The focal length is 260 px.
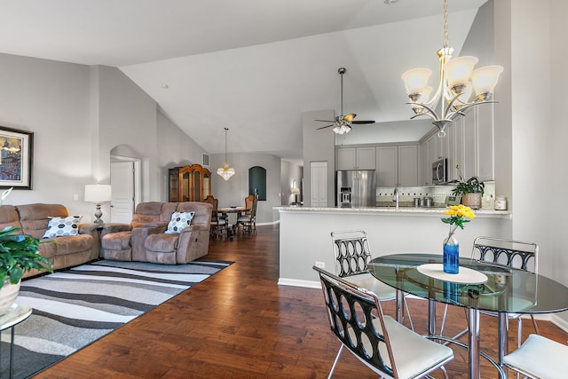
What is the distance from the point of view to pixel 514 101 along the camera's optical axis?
8.13 ft

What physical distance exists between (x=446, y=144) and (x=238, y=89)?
14.3 feet

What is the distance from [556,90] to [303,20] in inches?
107

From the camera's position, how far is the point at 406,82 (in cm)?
207

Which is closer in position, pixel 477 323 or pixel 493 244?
pixel 477 323

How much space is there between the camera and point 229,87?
5.89 metres

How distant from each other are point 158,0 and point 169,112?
4678mm

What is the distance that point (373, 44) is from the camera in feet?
13.7

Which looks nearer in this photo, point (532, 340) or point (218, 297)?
point (532, 340)

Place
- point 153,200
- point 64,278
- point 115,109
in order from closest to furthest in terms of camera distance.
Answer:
1. point 64,278
2. point 115,109
3. point 153,200

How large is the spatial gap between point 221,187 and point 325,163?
189 inches

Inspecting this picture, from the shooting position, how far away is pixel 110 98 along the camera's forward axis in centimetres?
537

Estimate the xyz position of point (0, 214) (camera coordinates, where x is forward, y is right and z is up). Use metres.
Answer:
(3.61, -3.92, -0.34)

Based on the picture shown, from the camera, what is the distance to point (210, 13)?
3.00m

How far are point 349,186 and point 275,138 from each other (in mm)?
2943

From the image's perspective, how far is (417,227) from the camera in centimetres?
293

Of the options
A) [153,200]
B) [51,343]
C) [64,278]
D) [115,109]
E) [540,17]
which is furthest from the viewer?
[153,200]

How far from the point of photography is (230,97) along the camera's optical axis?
622 centimetres

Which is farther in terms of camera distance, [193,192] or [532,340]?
[193,192]

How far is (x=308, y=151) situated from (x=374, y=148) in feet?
5.53

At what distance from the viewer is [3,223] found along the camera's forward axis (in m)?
3.63

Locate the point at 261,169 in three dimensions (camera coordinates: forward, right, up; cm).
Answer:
(952, -83, 74)

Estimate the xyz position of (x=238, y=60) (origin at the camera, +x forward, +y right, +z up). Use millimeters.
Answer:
(5082, -890, 2506)
